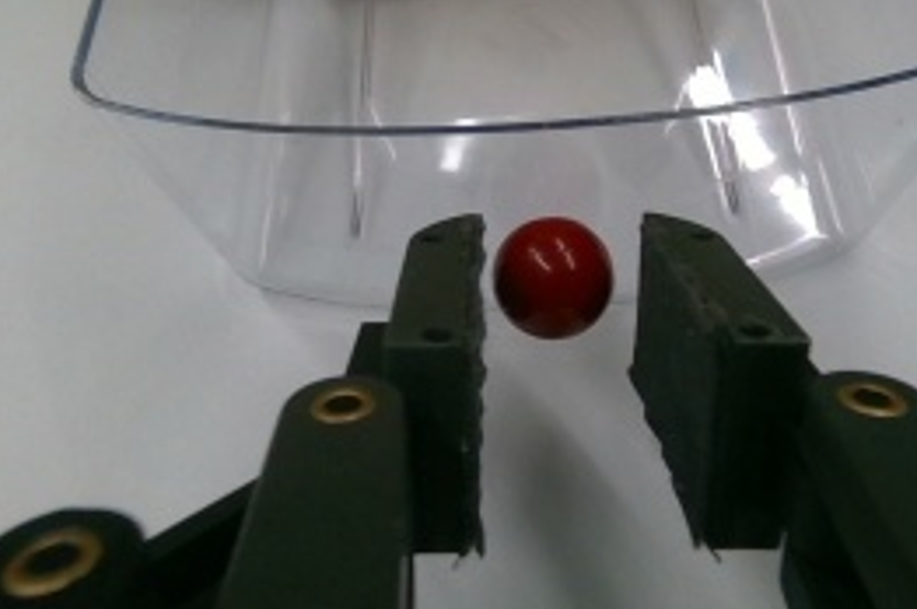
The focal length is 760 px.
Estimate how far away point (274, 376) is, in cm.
13.7
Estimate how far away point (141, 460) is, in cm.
12.8
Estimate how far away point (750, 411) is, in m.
0.072
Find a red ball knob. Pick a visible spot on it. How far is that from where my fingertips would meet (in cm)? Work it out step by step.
Where the fingertips would meet: pixel (555, 282), depth ≈ 11.2 cm
Red ball knob: pixel (554, 274), depth ≈ 8.9 cm
Forward = object depth − fingertip depth = 8.9 − 11.2 = -2.3 cm
Right of the fingertips ≈ -0.2 cm
Down from the fingertips ≈ -0.3 cm
Total distance = √(forward² + right² + down²) = √((-2.3)² + (-0.2)² + (-0.3)²) = 2.3 cm
